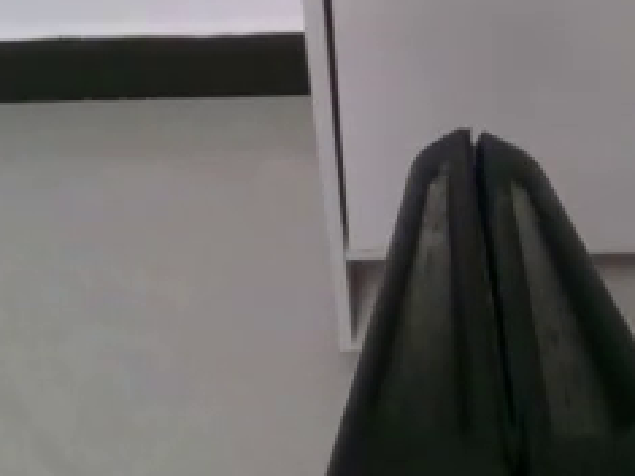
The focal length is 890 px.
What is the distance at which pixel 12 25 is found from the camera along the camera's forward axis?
715mm

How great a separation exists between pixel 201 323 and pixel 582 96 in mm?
354

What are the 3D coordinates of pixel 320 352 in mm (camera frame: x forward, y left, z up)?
(644, -2, -83)

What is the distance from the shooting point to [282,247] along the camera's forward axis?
27.20 inches

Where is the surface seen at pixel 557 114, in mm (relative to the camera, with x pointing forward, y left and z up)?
(422, -118, 61)

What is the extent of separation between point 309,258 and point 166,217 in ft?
0.40

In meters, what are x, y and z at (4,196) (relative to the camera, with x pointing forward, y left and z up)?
(0.728, 0.251, 0.035)

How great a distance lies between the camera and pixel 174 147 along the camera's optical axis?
742 mm

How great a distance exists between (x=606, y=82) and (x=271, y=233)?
347 mm

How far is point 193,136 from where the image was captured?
0.75 metres

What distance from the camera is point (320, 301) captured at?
666 mm

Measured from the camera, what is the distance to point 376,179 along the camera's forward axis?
1.519 feet

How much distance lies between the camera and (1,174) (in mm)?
739

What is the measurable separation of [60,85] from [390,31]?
0.46 meters

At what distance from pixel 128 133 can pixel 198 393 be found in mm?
243

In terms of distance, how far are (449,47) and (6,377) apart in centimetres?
42.5

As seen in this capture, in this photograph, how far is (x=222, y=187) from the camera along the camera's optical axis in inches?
28.37

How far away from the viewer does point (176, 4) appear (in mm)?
696
